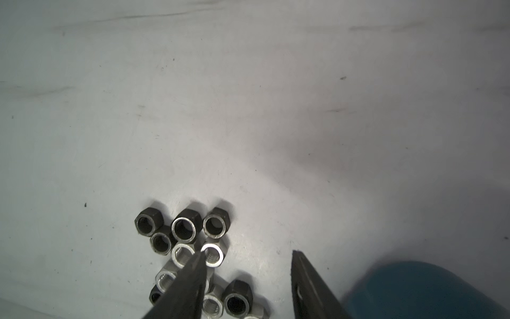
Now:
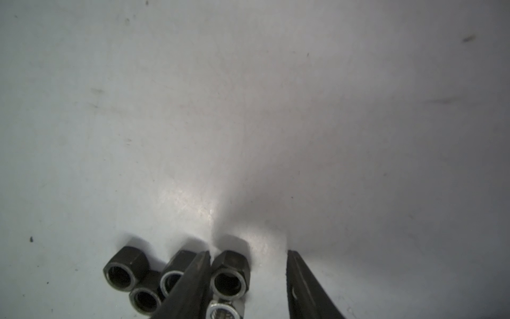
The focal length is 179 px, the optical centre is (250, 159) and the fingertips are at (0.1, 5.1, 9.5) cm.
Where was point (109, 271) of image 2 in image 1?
[139, 220]
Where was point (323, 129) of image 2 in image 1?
[271, 127]
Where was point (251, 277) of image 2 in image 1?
[230, 227]
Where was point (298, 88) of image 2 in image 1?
[256, 104]
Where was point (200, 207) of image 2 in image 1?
[199, 178]
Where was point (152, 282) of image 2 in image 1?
[166, 229]
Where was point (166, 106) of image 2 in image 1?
[181, 115]
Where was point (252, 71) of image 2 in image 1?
[230, 95]
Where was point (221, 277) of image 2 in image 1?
[210, 220]
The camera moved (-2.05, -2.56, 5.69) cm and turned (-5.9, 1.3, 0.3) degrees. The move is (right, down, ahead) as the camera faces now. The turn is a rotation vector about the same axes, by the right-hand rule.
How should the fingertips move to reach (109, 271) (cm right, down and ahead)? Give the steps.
Match in image 1: (139, 220)
Lens distortion: small
Without the rotation = (139, 220) rotated by (5.9, -1.3, -0.3) degrees = (137, 201)
Parallax in y = 201 − 271 = -70 px
Pixels from centre = 201 − 159 = 42 px
Depth = (focal length × move down − pixels from centre × move ahead) / parallax = (179 × (-2.56) − 42 × 5.69) / (-70) = (-458.24 − 238.98) / (-70) = -697.22 / (-70) = 10.0 cm
Right of the camera ≈ -7.9 cm
Down from the camera ≈ 5.8 cm
Offset = (right, down, depth) − fingertips = (-7.9, 5.8, 10.0) − (0.1, 5.1, 9.5) = (-8.0, 0.7, 0.5) cm
If I closed now, would that point be between the fingertips? no
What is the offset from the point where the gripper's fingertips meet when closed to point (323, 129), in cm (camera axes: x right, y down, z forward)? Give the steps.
Match in image 1: (271, 127)
Lens distortion: small
Without the rotation = (271, 127) rotated by (5.9, -1.3, -0.3) degrees = (267, 108)
Parallax in x = 267 − 323 = -56 px
Pixels from centre = 267 − 250 = 17 px
Depth = (focal length × move right − pixels from centre × move ahead) / parallax = (179 × (-2.05) − 17 × 5.69) / (-56) = (-366.95 − 96.73) / (-56) = -463.68 / (-56) = 8.3 cm
Right of the camera = (x − centre x) × depth / focal length = (323 − 250) × 8.3 / 179 = 3.4 cm
Down from the camera = (y − centre y) × depth / focal length = (129 − 159) × 8.3 / 179 = -1.4 cm
Offset = (right, down, depth) − fingertips = (3.4, -1.4, 8.3) − (0.1, 5.1, 9.5) = (3.3, -6.5, -1.2) cm
If I closed now, would that point be between the fingertips? no
